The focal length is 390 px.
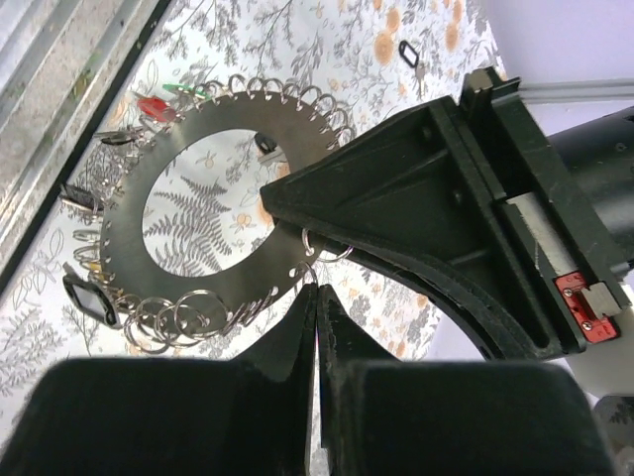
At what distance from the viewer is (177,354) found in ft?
1.231

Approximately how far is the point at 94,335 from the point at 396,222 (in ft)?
0.942

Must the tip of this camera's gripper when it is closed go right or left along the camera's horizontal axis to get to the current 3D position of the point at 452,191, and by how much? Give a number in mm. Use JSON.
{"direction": "right", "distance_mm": 50}

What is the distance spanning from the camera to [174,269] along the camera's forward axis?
1.172 feet

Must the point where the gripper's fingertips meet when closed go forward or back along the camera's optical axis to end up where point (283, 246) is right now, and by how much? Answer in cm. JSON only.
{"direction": "forward", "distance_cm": 2.3}

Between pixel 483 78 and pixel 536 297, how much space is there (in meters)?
0.075

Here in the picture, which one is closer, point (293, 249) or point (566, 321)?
point (566, 321)

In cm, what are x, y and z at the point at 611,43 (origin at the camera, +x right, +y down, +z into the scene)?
(53.0, -36.3, 69.9)

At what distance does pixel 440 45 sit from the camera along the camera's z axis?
1.933ft

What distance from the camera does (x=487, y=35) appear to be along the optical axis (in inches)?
27.18

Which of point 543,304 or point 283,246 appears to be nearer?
point 543,304

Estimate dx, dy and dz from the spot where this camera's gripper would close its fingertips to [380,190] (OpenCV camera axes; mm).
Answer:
(25, -39, 4)

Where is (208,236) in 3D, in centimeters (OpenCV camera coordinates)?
(-10.8, -0.6, 37.6)

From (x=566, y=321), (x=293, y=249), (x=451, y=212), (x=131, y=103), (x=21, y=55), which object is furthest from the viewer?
(x=131, y=103)

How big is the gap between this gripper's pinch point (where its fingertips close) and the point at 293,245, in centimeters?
3.0

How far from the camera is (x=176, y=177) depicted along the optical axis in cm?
34.1

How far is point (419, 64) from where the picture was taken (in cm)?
56.2

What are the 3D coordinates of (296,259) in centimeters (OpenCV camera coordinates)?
(-1.0, 0.7, 16.8)

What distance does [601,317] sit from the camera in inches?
4.15

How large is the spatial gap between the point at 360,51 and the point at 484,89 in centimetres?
38.3

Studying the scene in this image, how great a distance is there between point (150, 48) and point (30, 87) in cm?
9.1

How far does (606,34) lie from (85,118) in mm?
844

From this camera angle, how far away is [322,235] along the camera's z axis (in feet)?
0.552

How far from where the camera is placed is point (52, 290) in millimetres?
290

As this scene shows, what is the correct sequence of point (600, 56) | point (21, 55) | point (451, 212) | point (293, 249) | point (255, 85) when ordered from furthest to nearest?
1. point (600, 56)
2. point (255, 85)
3. point (21, 55)
4. point (293, 249)
5. point (451, 212)

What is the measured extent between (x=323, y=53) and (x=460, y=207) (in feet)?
1.150

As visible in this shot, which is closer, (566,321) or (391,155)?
(566,321)
